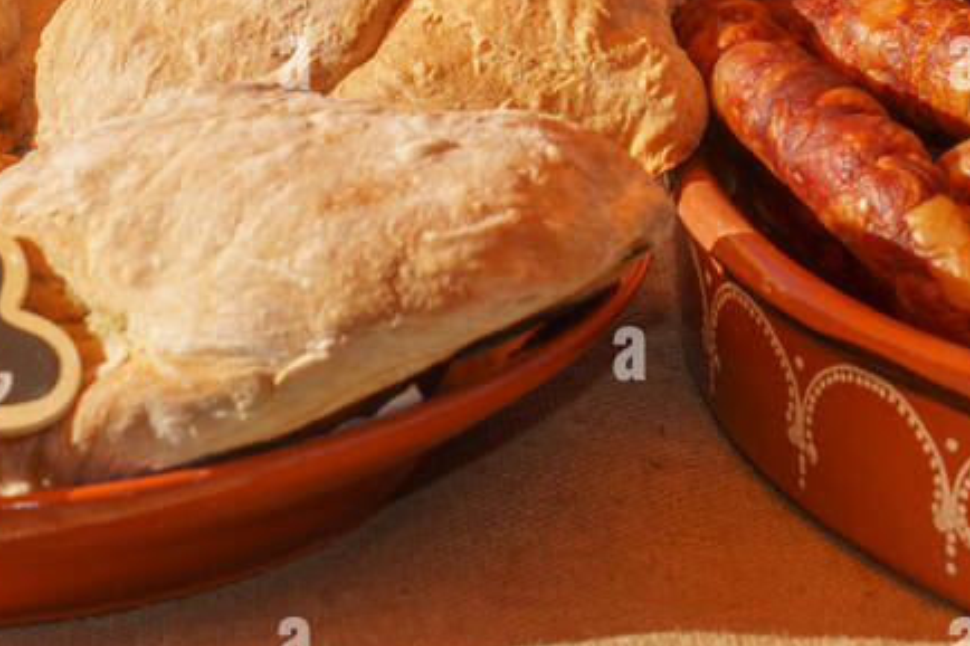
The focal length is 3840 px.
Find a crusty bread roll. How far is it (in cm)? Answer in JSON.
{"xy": [291, 258], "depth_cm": 96.8}
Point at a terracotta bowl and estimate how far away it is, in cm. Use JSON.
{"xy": [30, 528], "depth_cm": 96.5}
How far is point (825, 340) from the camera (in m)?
1.03
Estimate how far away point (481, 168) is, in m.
0.99
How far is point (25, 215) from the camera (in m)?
1.01
